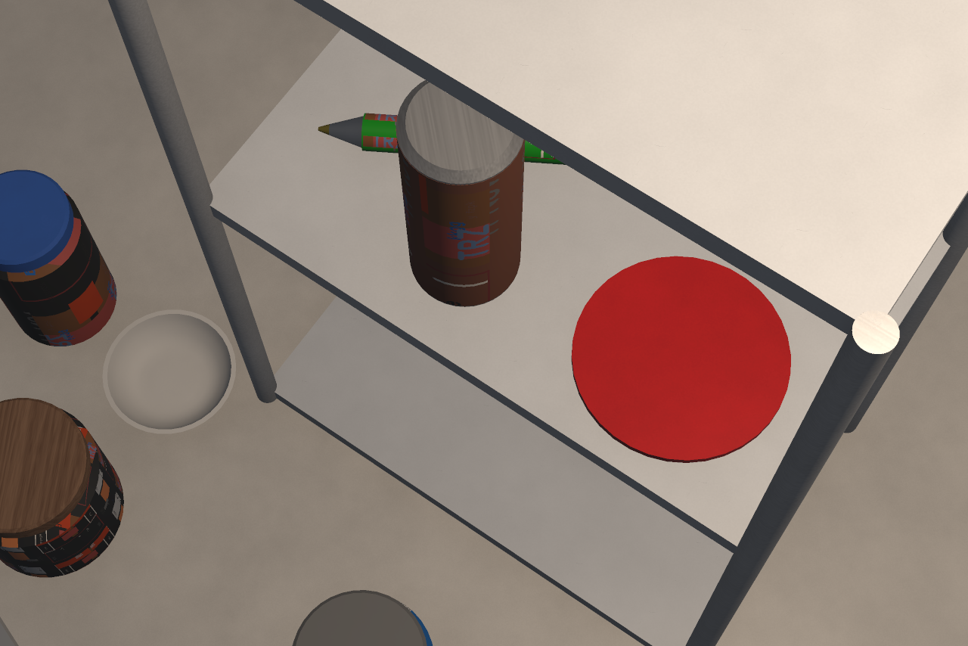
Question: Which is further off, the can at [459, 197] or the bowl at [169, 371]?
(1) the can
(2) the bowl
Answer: 2

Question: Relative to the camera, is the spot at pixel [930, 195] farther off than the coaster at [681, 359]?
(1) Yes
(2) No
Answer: 2

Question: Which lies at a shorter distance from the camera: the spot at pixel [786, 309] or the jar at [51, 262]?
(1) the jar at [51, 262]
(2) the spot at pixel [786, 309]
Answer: 2

